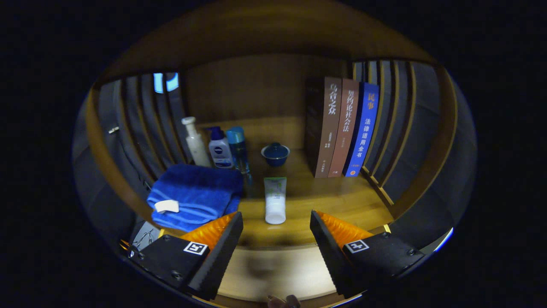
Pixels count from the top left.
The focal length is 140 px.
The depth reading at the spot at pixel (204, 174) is 26.9cm.
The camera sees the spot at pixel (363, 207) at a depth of 25.0cm.
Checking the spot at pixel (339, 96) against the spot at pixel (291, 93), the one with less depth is the spot at pixel (339, 96).
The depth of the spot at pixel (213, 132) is 32.2cm.
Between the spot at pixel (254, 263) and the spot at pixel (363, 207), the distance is 25.5cm.
